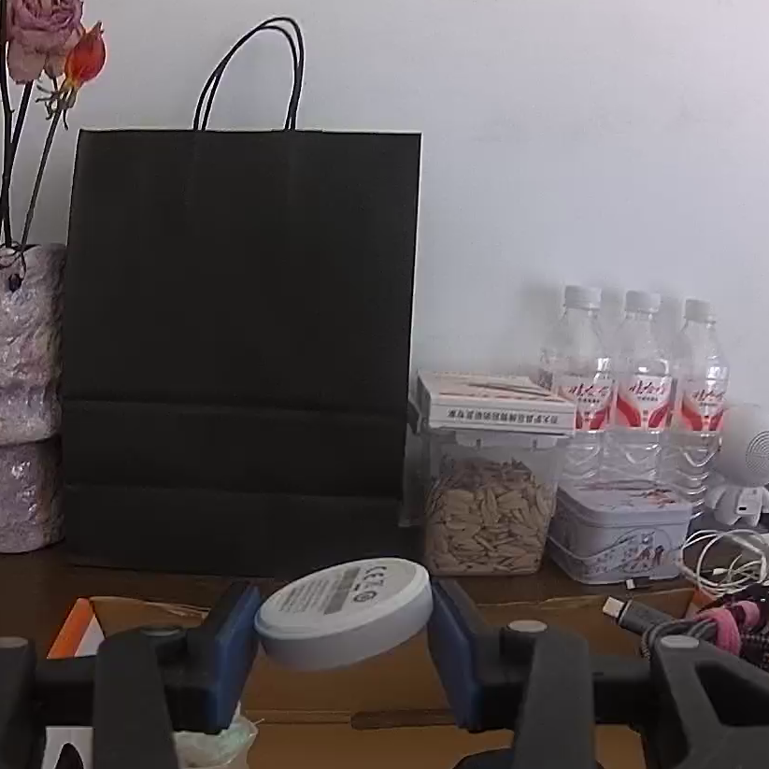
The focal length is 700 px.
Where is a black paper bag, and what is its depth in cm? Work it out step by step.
Pixel: (237, 277)
Edge pixels: (64, 290), (410, 301)
Size in the image = √((410 − 64)² + (301 − 290)²) = 346 px
Physical size ≈ 24.9 cm
Distance from the camera = focal length × physical size ÷ size in the image = 700 × 24.9 ÷ 346 = 50.4 cm
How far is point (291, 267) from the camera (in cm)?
47.7
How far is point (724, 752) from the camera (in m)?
0.061
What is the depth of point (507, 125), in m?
0.566
